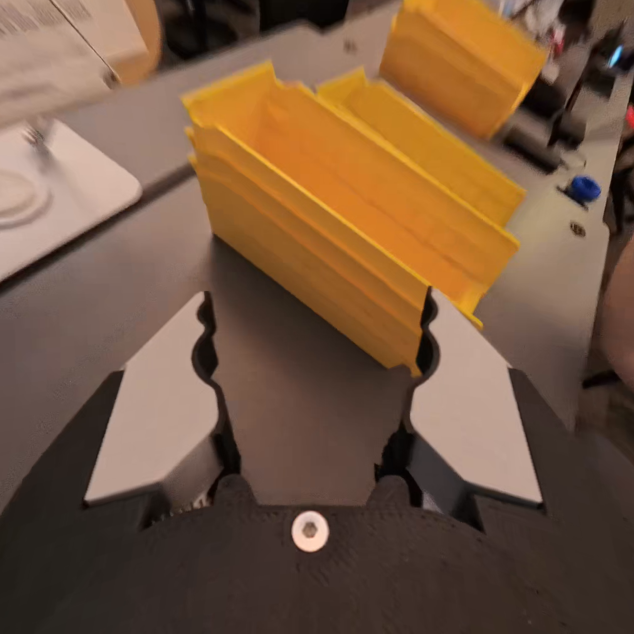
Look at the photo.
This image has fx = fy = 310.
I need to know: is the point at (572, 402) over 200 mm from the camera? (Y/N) Y
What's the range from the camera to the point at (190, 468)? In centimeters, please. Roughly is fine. ~7 cm
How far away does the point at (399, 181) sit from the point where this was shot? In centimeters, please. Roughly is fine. ~29 cm
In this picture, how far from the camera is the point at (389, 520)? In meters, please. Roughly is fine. ~0.05 m
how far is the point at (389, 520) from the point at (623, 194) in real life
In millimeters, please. ~2585 mm
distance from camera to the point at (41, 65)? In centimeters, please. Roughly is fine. ~22 cm
